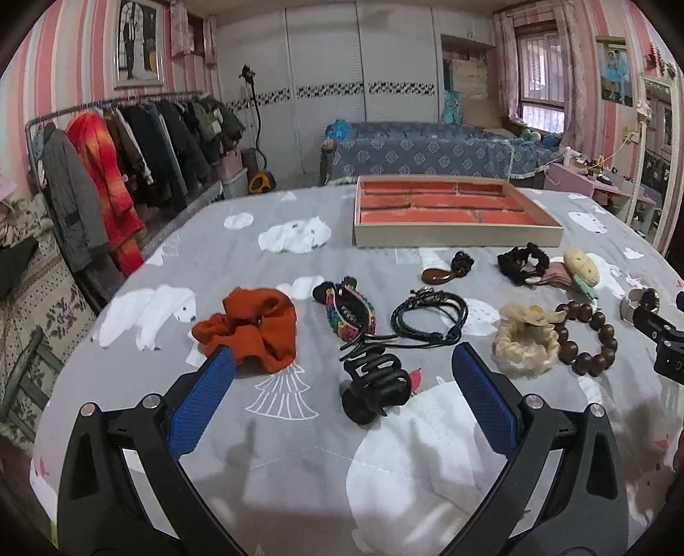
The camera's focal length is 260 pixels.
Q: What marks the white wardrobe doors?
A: A dark checkered band.
Q: What depth would a depth sensor at the camera report for the bedspread at (299,462) (m)? Just the number.
A: 0.14
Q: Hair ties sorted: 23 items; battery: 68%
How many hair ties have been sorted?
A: 23 items.
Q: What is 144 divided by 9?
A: 144 divided by 9 is 16.
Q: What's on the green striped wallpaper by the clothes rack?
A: It's pink striped; a framed picture.
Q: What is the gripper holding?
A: The gripper isn't holding anything; its jaws are open.
